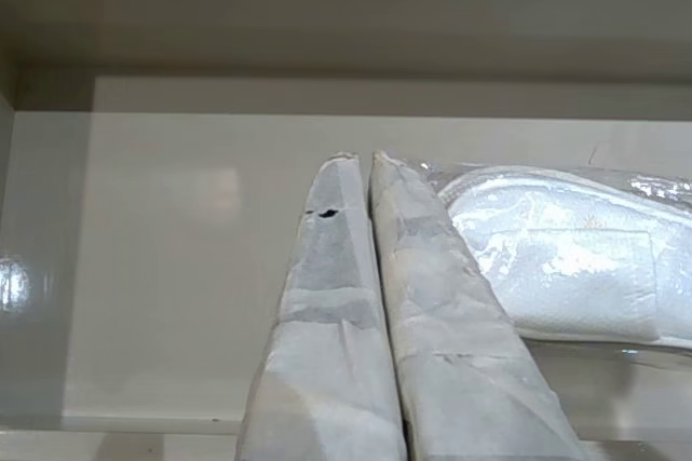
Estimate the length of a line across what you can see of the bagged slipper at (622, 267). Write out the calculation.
True size ≈ 11.0 cm
Endpoints: (615, 342), (631, 192)
Size in the image = √((631 - 615)² + (342 - 192)²) = 151 px
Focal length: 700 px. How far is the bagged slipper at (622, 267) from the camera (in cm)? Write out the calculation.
Distance = focal length × true size / size in the image = 700 × 11.0 / 151 = 51.0 cm
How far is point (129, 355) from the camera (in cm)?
51.4
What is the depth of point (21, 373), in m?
0.509
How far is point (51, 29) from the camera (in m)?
0.499
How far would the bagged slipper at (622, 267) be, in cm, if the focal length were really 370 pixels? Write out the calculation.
Distance = focal length × true size / size in the image = 370 × 11.0 / 151 = 27.0 cm
